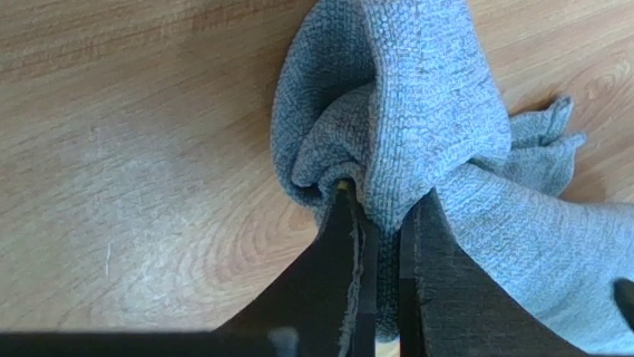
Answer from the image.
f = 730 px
Distance of the spot at 514,193 from the lens, in cm? Answer: 17.5 cm
What distance separates the napkin @ 392,56 from the camera, in cm? Answer: 12.2 cm
What is the distance between the camera and the spot at 606,54, in cm? Answer: 21.9 cm
Please report the distance between the lens and the spot at 294,34. In cm, please. Answer: 14.1 cm
Report the depth difference of the spot at 610,187 with respect to the spot at 471,205. In cm, please. Answer: 13.0 cm
